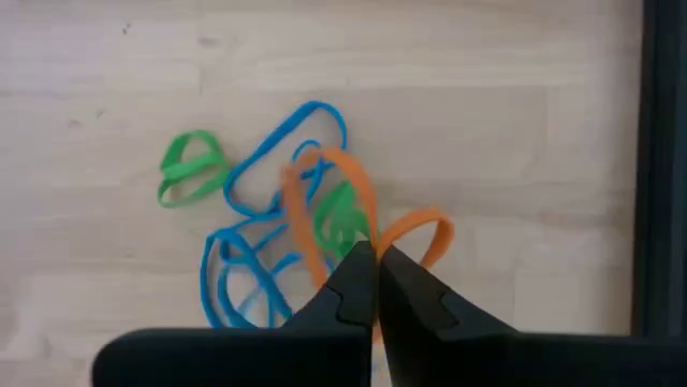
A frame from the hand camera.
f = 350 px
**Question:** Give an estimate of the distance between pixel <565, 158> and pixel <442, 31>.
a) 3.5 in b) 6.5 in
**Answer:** a)

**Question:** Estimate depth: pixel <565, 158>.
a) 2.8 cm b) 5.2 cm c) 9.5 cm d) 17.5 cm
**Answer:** d)

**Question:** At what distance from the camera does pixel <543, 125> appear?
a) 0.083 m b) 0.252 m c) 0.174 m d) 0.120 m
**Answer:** c)

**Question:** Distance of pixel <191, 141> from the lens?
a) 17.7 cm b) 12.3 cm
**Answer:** a)

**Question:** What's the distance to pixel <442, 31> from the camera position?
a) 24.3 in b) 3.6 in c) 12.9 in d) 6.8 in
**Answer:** d)

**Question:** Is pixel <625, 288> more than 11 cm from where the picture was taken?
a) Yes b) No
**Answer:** a)

